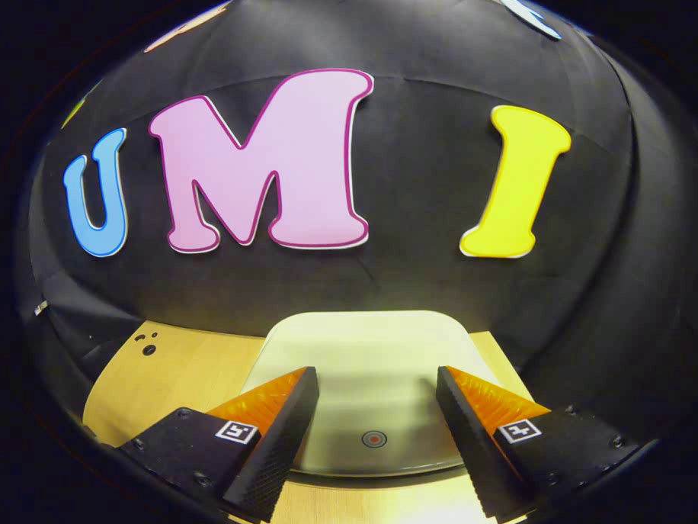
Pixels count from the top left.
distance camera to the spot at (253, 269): 40.0 cm
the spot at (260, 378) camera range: 16.9 cm
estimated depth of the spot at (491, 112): 23.0 cm
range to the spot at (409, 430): 12.0 cm
